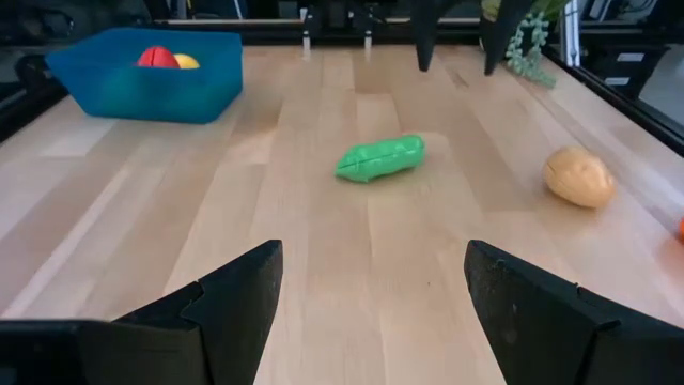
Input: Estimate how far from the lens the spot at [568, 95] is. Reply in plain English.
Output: Close to 45.8 cm.
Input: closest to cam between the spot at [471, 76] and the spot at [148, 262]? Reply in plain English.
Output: The spot at [148, 262] sits closer.
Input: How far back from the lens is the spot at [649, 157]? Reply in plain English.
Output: Looks like 34.8 cm.
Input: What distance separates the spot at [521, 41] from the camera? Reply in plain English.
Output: Roughly 50.7 cm.
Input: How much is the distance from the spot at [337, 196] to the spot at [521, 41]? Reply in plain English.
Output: About 40.9 cm, straight-line.
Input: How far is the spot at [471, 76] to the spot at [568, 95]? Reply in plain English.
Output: roughly 12.8 cm
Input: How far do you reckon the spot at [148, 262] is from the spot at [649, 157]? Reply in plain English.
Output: Straight line: 46.9 cm.
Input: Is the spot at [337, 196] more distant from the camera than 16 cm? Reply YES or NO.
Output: YES
